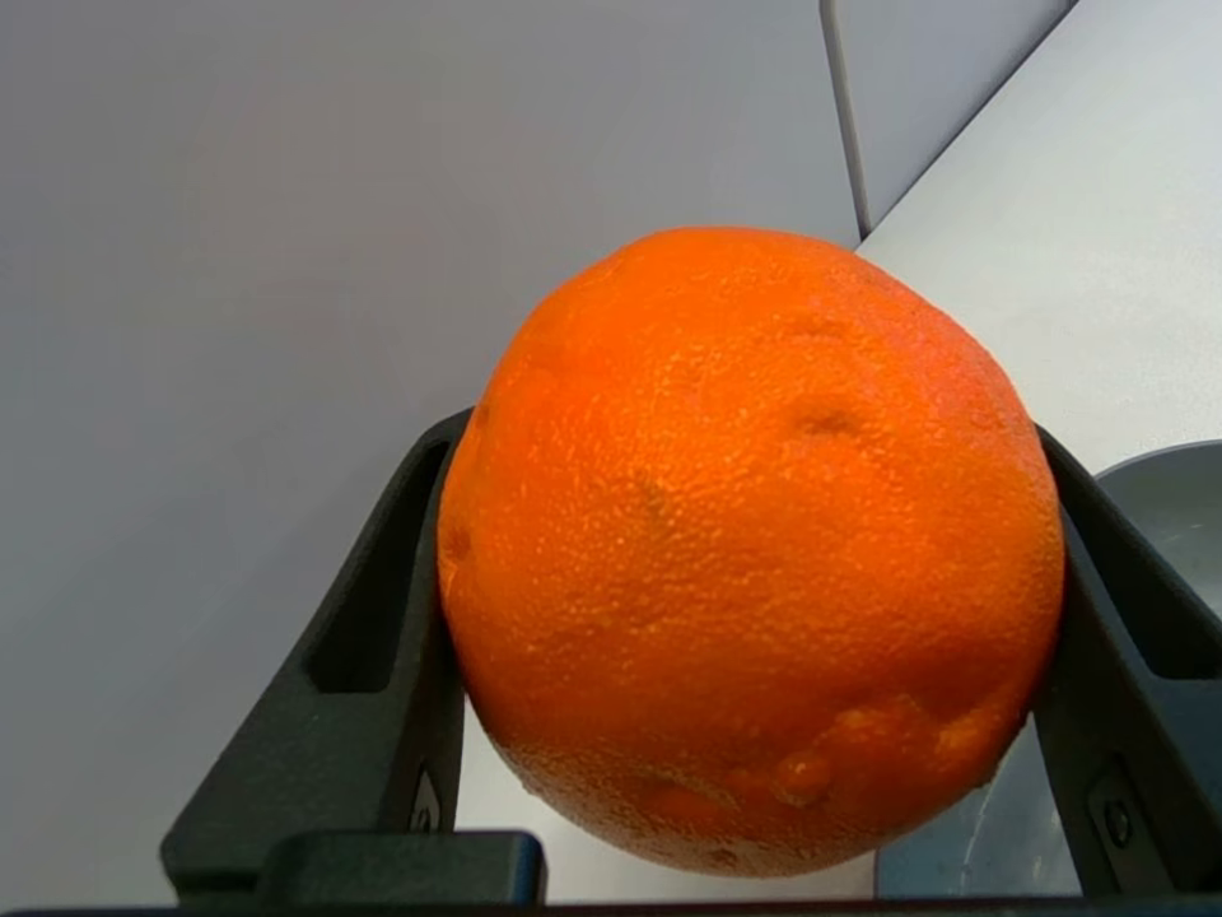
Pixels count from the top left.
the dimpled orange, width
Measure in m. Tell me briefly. Close to 0.063m.
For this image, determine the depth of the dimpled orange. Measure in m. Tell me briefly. Estimated at 0.069m.
